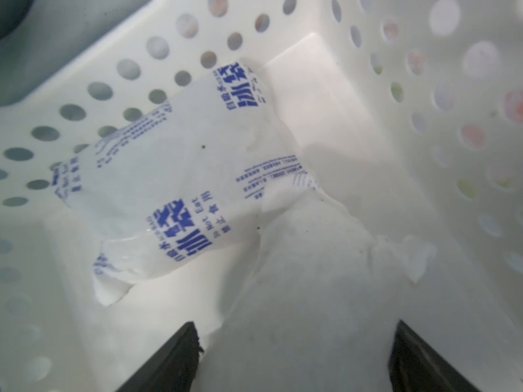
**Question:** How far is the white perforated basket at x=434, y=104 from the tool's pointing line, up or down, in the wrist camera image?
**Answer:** 82 millimetres up

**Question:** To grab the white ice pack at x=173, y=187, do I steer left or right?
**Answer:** left

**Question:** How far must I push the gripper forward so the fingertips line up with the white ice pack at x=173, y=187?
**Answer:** 17 millimetres

